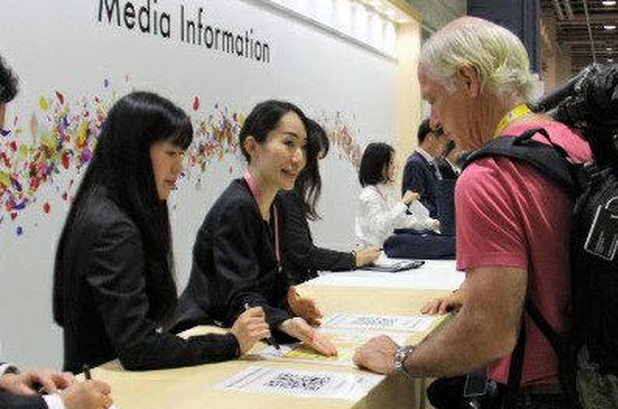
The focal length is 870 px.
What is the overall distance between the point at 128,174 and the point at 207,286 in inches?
22.4

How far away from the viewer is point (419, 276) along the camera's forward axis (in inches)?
133

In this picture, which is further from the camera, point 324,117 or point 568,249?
point 324,117

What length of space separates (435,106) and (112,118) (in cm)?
70

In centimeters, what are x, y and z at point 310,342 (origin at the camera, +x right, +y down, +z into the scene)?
(0, 33, 205)

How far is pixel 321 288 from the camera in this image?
9.98 ft

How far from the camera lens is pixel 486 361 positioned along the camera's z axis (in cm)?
150

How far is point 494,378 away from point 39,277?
206cm

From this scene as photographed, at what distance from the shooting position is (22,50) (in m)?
3.11

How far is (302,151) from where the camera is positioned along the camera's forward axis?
8.80 feet

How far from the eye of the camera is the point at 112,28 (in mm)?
3633

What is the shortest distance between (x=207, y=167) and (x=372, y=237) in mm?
1178

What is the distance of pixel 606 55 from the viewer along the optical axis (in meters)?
25.4

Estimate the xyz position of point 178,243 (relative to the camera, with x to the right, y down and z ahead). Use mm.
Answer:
(-636, 191, 4256)

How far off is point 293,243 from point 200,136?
1.15 metres

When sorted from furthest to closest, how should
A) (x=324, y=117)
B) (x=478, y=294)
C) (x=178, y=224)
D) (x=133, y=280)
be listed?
(x=324, y=117), (x=178, y=224), (x=133, y=280), (x=478, y=294)

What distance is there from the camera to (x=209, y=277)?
238 cm

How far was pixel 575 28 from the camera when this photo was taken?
67.8 feet

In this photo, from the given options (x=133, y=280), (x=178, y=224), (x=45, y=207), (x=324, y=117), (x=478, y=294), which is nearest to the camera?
(x=478, y=294)

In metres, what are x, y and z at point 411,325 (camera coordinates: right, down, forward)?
(0.28, 0.33, 2.34)

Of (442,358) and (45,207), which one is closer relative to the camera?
(442,358)

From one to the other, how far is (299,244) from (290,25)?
2480 mm

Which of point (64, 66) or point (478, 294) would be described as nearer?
point (478, 294)
